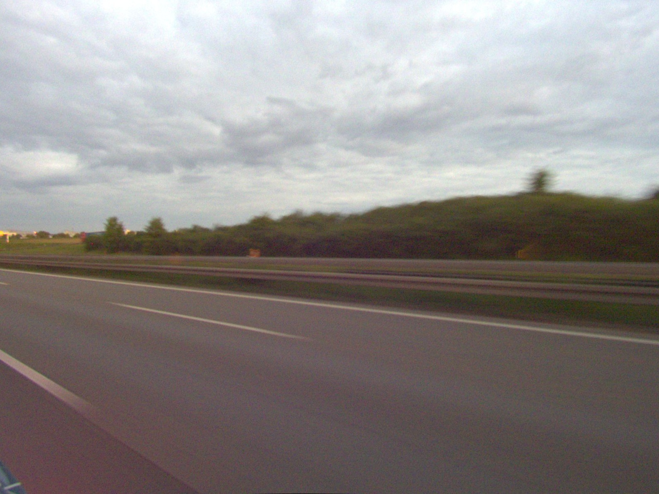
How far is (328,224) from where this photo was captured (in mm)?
54949

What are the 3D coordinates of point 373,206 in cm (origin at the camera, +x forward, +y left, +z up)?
(5557, -585, 529)

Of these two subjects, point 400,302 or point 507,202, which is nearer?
point 400,302

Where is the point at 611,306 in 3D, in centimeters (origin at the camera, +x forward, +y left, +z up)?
(876, -573, -119)

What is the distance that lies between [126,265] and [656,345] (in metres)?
24.8

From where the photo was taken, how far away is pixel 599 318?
8.32m

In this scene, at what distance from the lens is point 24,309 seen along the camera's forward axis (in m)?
10.2

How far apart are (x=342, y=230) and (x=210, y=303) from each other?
37.4 m

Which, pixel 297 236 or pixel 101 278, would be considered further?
pixel 297 236

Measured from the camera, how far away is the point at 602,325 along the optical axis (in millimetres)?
8068

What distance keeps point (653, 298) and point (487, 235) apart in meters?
31.6

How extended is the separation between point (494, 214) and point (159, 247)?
52.8 metres

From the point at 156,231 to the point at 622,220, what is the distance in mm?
63414

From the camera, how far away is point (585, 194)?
39.0 meters

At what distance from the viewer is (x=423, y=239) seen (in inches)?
1644

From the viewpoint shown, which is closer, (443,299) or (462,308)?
(462,308)

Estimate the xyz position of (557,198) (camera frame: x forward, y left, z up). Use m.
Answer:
(37.22, -19.82, 4.16)

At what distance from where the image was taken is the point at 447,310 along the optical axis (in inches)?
391

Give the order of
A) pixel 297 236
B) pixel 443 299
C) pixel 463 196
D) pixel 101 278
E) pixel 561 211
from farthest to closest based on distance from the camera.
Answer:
pixel 297 236 → pixel 463 196 → pixel 561 211 → pixel 101 278 → pixel 443 299

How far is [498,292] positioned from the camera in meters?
9.42

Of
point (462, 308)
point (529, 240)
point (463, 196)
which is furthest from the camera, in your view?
point (463, 196)

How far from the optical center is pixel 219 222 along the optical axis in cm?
6831

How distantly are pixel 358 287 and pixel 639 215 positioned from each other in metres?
29.9
